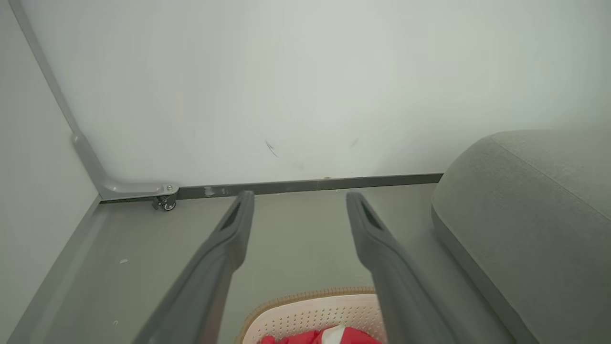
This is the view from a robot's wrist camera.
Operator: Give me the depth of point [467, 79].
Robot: 656 millimeters
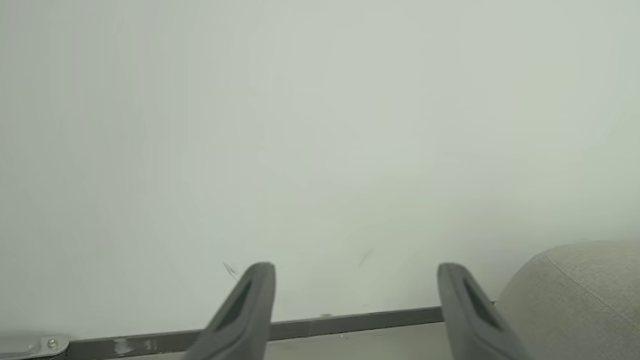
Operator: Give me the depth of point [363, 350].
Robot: 830 millimeters
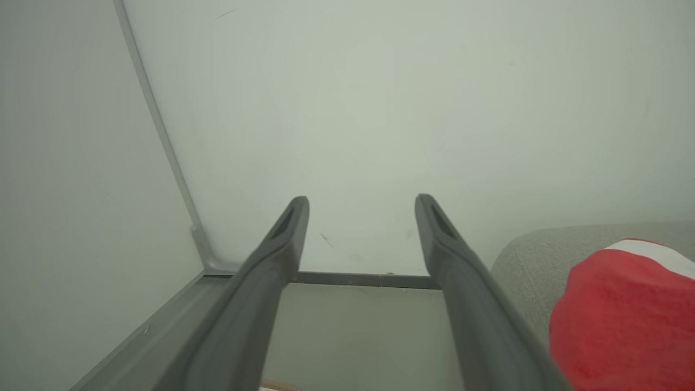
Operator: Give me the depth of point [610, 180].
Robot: 579 millimeters
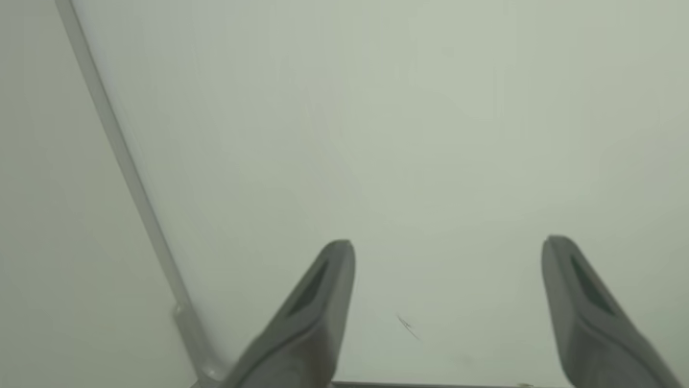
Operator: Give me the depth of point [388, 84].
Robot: 712 millimeters
